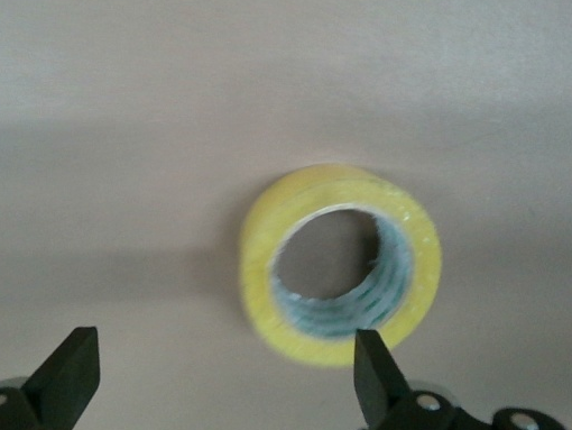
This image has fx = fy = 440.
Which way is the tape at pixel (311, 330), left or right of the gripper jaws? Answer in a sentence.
The answer is right.
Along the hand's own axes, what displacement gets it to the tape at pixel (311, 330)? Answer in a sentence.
The gripper should go 1.7 inches right, 1.0 inches down and 3.3 inches forward.
